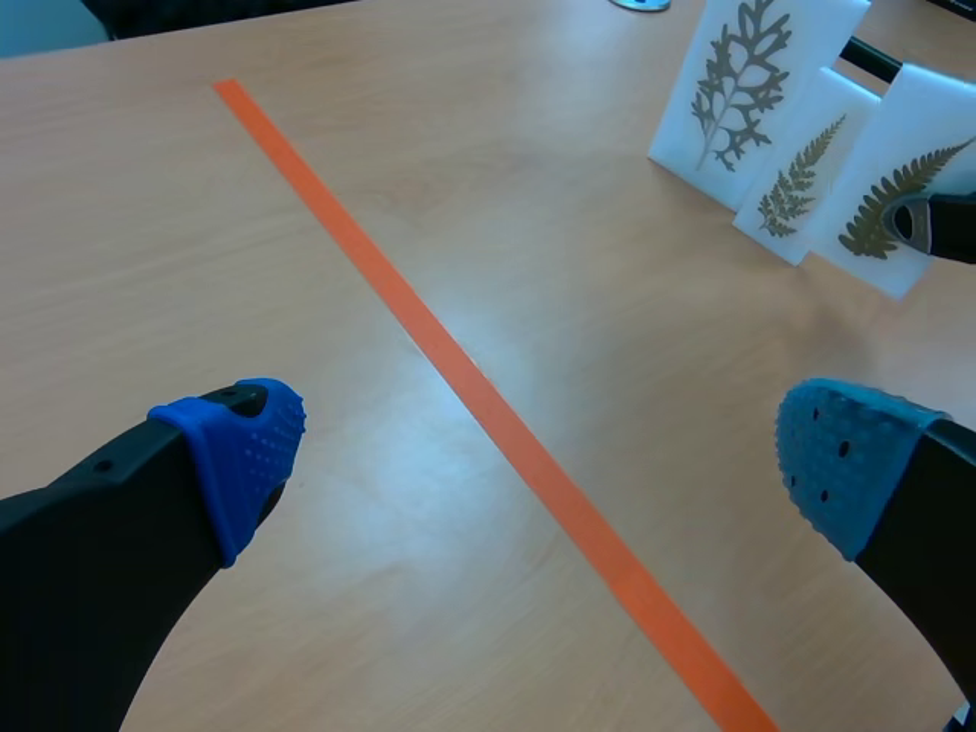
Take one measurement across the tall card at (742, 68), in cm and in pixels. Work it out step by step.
True size ≈ 7.8 cm
Edge pixels: (694, 37), (794, 102)
Size in pixels = sqrt((794 - 694)^2 + (102 - 37)^2) = 119 px
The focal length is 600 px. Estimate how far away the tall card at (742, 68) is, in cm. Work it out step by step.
Distance from the camera = focal length * true size / size in pixels = 600 * 7.8 / 119 = 39.3 cm
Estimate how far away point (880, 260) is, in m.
0.341
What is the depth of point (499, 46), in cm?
49.4
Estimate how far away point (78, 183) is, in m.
0.361
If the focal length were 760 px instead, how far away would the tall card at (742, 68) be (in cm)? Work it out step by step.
Distance from the camera = focal length * true size / size in pixels = 760 * 7.8 / 119 = 49.8 cm
